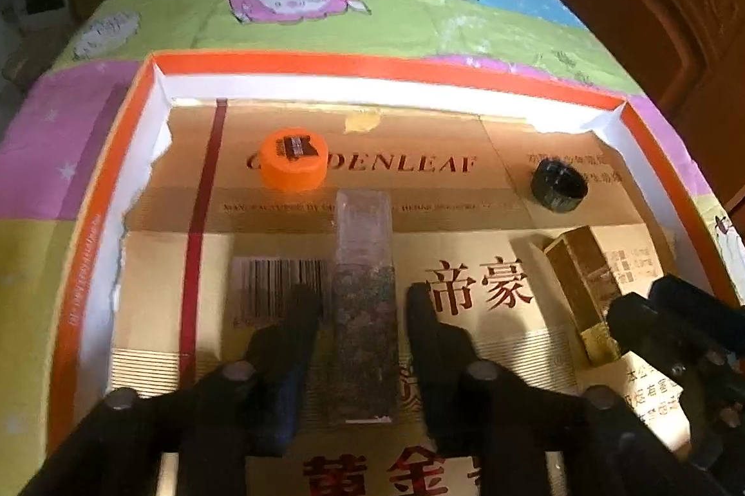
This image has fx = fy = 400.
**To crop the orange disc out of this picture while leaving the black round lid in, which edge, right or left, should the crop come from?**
left

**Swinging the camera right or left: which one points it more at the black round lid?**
right

